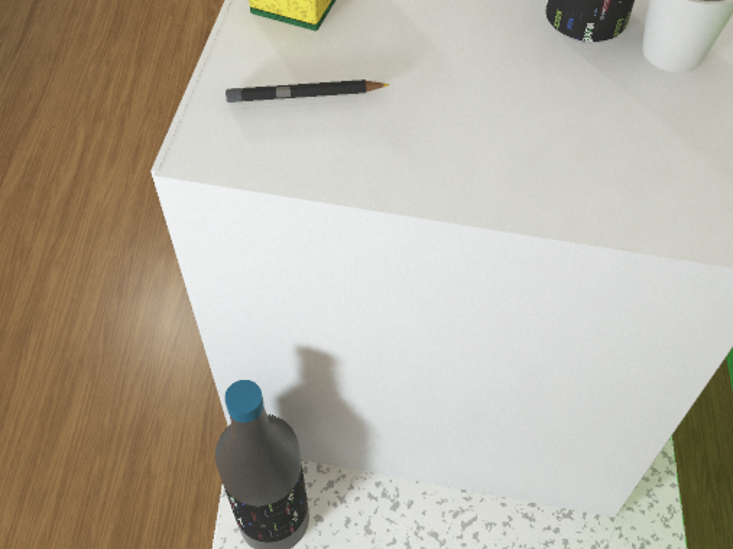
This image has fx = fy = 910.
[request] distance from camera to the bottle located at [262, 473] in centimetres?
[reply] 80.2
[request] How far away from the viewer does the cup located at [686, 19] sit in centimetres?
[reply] 63.5
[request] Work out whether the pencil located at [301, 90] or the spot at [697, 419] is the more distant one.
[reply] spot at [697, 419]
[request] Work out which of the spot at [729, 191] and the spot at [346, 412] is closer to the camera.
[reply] spot at [729, 191]
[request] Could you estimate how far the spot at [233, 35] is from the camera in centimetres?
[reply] 70.7
